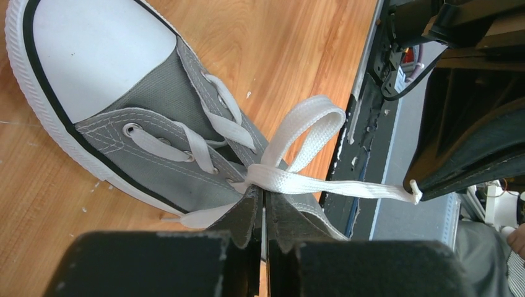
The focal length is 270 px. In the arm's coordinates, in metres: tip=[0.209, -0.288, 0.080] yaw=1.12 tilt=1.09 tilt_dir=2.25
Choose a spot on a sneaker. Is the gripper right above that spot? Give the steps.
Sneaker: at (155, 118)
Spot straight below the gripper: (264, 182)
Gap right in the image ≈ -0.052 m
Gap up in the image ≈ 0.032 m
Image right, in the arm's axes = (cos(yaw), sin(yaw)) = (cos(1.12), sin(1.12)) = (0.436, 0.900)
Image up, in the arm's axes = (-sin(yaw), cos(yaw)) = (-0.900, 0.436)
Move = gap right × image right + gap up × image up = -0.052 × (0.436, 0.900) + 0.032 × (-0.900, 0.436) = (-0.051, -0.033) m
New position = tip + move = (0.209, -0.288) + (-0.051, -0.033) = (0.158, -0.321) m
Distance to move = √((-0.051)² + (-0.033)²) = 0.061 m
Lined up (within 0.02 m)? 0.061 ≥ 0.02, so no
